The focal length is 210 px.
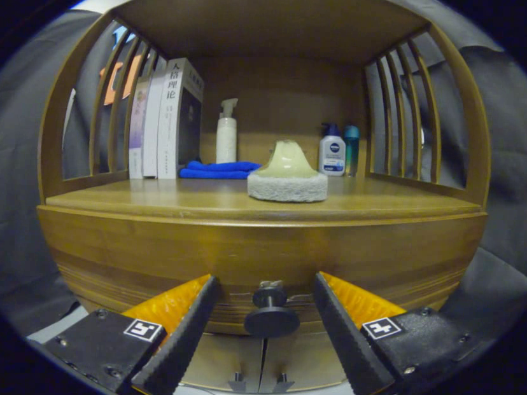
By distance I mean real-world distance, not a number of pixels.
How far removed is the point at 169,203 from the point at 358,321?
15.6 cm

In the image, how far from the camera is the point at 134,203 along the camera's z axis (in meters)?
0.142

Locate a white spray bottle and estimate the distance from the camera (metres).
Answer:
(226, 132), 0.414 metres

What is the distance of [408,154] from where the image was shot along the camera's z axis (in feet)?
1.016

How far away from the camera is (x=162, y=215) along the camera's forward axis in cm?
13.5

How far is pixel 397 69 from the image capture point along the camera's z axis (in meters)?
0.262

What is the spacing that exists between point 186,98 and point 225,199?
0.973 feet

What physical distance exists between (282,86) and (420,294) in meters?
0.541

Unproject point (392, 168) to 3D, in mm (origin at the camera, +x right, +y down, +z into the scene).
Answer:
(273, -70, 371)

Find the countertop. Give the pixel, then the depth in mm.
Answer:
[183, 203], 150 mm

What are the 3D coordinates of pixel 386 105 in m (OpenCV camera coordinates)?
(0.269, -0.230, 0.343)

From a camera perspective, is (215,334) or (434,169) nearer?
(215,334)

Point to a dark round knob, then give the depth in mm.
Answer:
(270, 316), 106 mm

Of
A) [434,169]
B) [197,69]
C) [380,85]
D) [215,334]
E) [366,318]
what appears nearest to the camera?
[366,318]

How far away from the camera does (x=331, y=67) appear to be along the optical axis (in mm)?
419

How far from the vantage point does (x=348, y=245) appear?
0.136 meters

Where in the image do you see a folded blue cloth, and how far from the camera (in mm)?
[217, 167], 338 mm

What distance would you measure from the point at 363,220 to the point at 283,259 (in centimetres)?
6.7

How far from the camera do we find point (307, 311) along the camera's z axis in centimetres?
14.9

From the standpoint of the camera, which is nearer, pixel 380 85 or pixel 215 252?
pixel 215 252

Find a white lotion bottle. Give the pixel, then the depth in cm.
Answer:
(332, 152), 43.4 cm

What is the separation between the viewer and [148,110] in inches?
11.65
